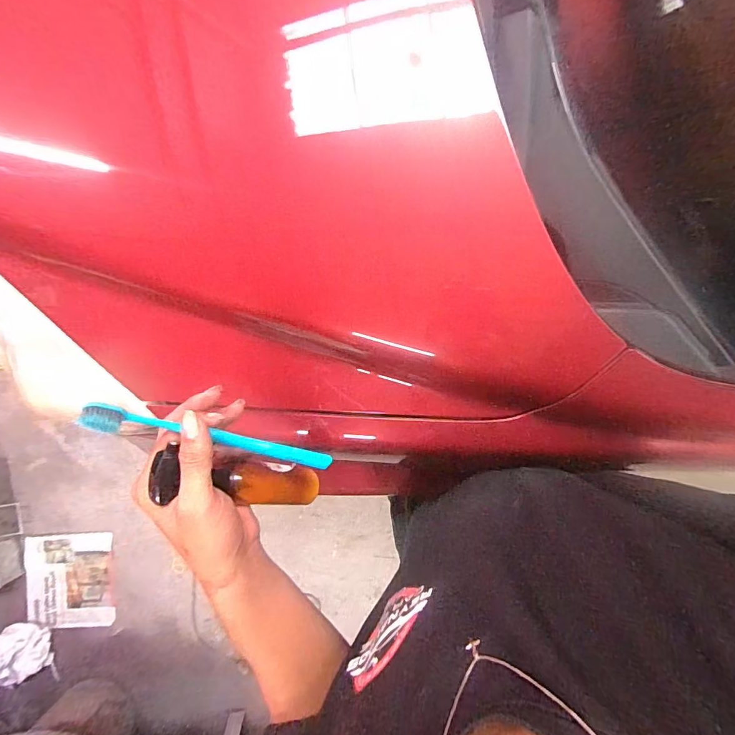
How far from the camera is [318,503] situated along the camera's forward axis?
1.459m

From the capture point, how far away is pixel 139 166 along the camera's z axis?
4.171 feet

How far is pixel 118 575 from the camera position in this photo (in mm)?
1423

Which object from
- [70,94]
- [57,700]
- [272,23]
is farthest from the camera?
[272,23]

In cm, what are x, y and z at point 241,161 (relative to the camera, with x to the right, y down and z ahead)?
(-52.1, -85.4, 183.7)

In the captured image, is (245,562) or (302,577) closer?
(245,562)

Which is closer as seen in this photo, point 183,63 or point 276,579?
point 276,579

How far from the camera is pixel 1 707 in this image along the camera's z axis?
1221 mm

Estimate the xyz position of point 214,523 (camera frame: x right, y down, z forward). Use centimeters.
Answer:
(-10.4, 10.8, 29.9)

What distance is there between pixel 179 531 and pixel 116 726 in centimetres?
144.9

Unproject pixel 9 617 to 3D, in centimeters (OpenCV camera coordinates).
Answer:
(-106.7, 75.1, 132.7)

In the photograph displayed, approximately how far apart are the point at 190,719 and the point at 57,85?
1745 mm

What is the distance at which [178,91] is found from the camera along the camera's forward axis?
145.5 centimetres

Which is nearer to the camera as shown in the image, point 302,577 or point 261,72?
point 302,577

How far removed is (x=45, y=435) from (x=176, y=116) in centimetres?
112.2

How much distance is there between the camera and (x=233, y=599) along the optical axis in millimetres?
325

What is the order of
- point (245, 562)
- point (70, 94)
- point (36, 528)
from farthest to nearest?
point (36, 528)
point (70, 94)
point (245, 562)

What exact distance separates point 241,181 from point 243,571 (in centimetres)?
178.6

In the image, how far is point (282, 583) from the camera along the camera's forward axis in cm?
36.6

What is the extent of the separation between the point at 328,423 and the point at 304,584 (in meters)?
1.102

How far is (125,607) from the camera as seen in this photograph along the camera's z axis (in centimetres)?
140.3

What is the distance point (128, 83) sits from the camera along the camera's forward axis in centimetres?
124.4

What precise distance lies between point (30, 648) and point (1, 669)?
0.070 meters
